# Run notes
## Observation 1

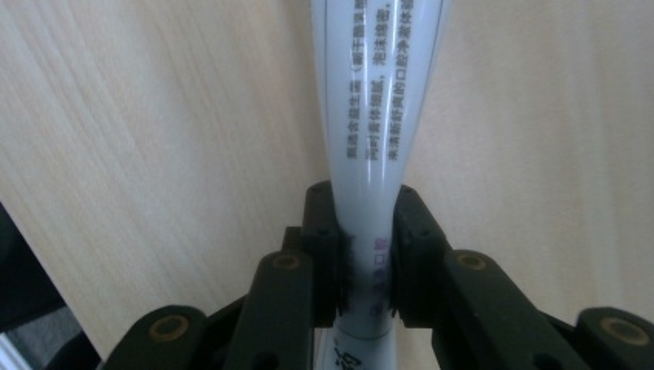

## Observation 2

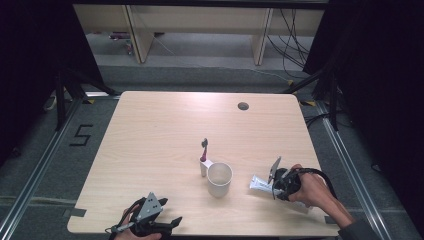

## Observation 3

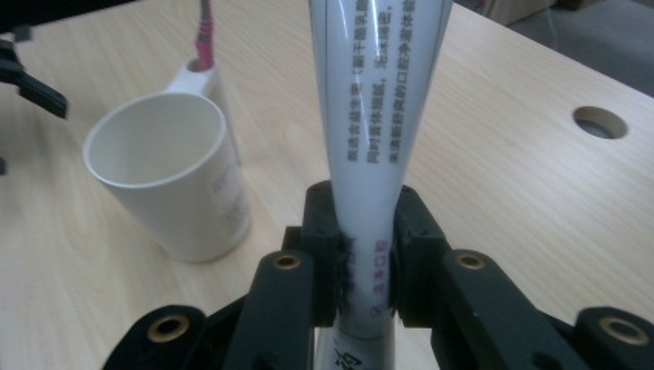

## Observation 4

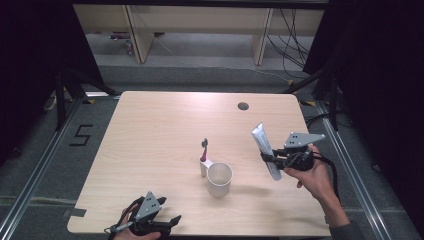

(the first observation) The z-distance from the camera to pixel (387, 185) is 7.3 centimeters.
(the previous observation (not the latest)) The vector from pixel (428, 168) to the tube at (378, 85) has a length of 25.0 centimeters.
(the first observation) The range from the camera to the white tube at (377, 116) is 6.7 centimeters.
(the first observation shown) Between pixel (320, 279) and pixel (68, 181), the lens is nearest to pixel (320, 279).
